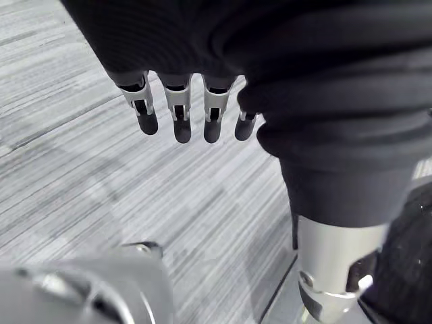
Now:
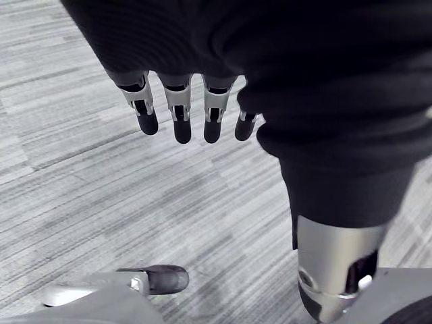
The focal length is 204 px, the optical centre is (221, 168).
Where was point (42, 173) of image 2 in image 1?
[21, 152]
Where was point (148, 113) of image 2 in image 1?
on the gripper
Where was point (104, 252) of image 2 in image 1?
[110, 221]
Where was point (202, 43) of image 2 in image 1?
on the gripper
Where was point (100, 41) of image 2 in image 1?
on the gripper
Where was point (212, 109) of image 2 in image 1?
on the gripper
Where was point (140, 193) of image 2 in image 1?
[134, 161]
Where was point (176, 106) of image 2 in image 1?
on the gripper
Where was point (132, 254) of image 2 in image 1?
[138, 219]
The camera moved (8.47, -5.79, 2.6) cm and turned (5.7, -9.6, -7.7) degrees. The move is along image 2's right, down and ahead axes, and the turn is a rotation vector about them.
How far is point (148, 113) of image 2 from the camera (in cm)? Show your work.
Same point in image 1: it moves with the camera, so can't triangulate
Depth by eye ≈ 15.4 cm
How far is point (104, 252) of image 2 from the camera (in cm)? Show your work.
Same point in image 1: (110, 221)
Lens distortion: small
With the camera's turn undone = (110, 221) rotated by (-5.7, 9.6, 7.7) degrees = (142, 226)
Disparity in x = 142 − 104 = 38 px
Pixels from centre = 142 − 221 = -79 px
Depth = (focal length × move right − pixels from centre × move ahead) ÷ disparity = (204 × 8.47 − (-79) × 2.6) ÷ 38 = (1727.88 − (-205.4)) ÷ 38 = 1933.28 ÷ 38 = 50.9 cm
